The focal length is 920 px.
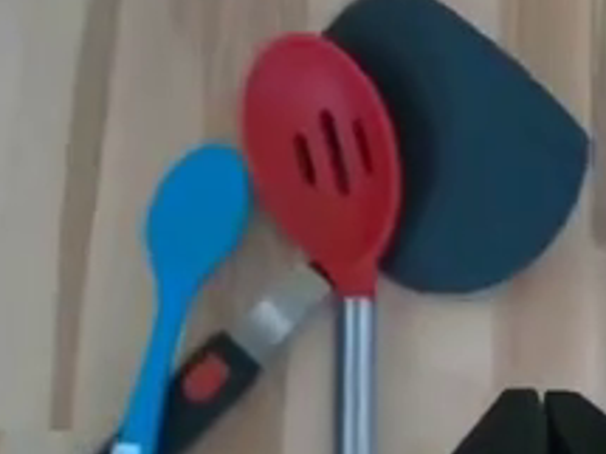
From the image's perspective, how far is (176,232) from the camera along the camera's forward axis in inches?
16.00

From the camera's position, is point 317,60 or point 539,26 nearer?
point 317,60

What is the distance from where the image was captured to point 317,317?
15.76 inches

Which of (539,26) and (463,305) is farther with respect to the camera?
(539,26)

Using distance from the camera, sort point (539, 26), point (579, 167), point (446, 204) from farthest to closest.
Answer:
1. point (539, 26)
2. point (446, 204)
3. point (579, 167)

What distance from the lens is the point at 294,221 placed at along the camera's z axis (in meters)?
0.398

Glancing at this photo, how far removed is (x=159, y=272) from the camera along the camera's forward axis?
15.75 inches

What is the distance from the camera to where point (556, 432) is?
0.087m

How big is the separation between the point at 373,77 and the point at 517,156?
0.226 ft

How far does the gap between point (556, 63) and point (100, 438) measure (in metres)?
0.262

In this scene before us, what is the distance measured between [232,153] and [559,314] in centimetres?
15.9

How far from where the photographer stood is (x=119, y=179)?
43.0 cm

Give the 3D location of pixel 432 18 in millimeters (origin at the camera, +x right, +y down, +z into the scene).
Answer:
(53, -83, 367)

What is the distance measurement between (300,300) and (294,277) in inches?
0.42

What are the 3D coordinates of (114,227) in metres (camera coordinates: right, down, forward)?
(-0.081, 0.001, 0.424)

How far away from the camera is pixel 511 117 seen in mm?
356

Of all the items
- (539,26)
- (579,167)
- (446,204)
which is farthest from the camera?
(539,26)

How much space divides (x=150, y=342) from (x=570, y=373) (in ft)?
0.575

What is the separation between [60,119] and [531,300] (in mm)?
228

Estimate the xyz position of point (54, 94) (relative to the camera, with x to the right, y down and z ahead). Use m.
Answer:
(-0.110, -0.060, 0.445)

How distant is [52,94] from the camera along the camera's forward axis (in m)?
0.446

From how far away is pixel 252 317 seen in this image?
390 millimetres
